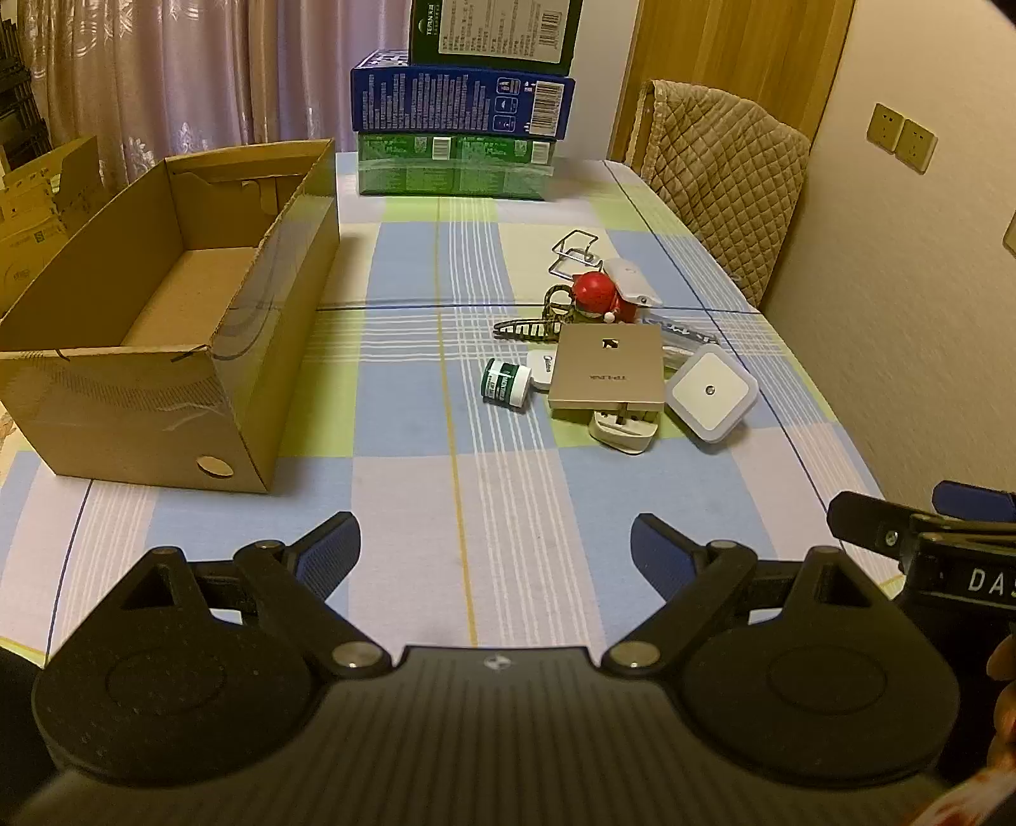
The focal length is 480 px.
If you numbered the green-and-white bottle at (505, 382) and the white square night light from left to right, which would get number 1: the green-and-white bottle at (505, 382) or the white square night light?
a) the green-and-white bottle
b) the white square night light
a) the green-and-white bottle

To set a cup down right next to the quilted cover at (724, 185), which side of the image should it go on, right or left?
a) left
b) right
b) right

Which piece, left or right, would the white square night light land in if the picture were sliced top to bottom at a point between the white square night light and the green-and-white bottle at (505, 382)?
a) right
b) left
a) right

